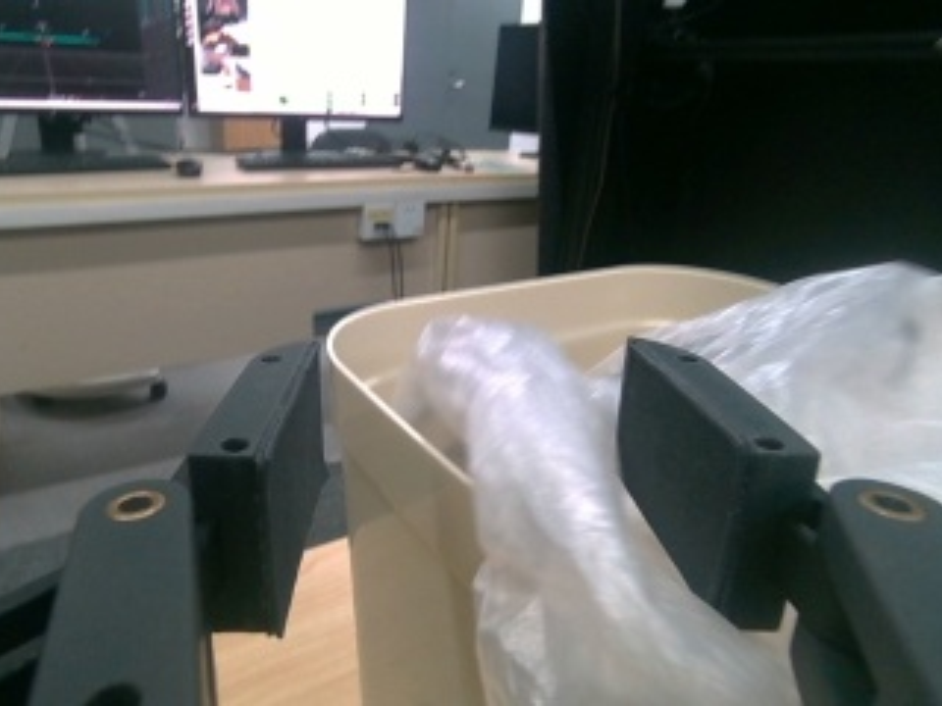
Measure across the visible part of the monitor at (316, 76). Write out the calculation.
True span ≈ 57.1 cm
Opposite edges: (192, 76), (401, 76)
Apparent span = 401 − 192 = 209 px
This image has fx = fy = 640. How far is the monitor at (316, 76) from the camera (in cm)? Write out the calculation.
Distance = focal length × true span ÷ apparent span = 640 × 57.1 ÷ 209 = 174.9 cm
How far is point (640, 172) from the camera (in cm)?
145.2
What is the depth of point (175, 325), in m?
1.434
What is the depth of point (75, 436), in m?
1.754
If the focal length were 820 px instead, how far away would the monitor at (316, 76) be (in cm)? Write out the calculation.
Distance = focal length × true span ÷ apparent span = 820 × 57.1 ÷ 209 = 224.0 cm
